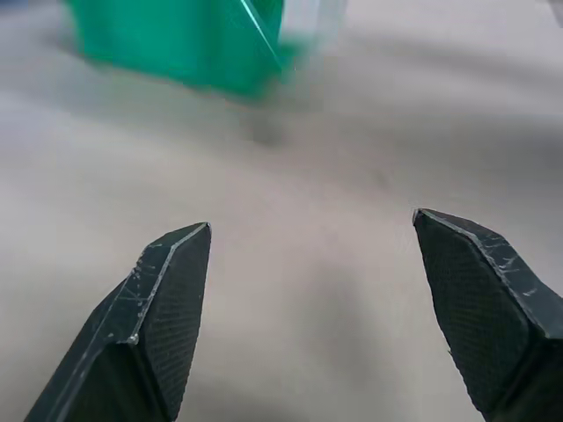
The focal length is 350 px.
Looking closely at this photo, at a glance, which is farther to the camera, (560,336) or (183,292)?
(183,292)

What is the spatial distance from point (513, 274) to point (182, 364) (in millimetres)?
68

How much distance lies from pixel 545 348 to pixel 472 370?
0.019m

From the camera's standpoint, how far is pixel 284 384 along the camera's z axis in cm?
10.7

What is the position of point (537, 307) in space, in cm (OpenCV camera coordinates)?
(4.4, 1.6, 5.8)

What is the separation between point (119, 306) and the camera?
2.41 inches

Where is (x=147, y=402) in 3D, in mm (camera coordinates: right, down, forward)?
(-24, 35, 63)

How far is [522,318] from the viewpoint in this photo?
5.8 cm

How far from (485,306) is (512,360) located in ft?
0.034

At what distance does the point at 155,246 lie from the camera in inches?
2.96

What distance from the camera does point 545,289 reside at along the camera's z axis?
6.1cm

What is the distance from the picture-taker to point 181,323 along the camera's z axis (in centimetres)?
7.4

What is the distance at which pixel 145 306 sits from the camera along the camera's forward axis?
0.198 ft

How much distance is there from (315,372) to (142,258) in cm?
7.0

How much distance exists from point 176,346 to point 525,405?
0.214 feet

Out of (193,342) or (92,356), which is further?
(193,342)

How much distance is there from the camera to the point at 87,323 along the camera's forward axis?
0.195 ft

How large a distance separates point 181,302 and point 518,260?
0.224 feet

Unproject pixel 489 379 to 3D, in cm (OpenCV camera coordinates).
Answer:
(4.0, 3.2, 6.6)

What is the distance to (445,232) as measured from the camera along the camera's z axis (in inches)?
3.24
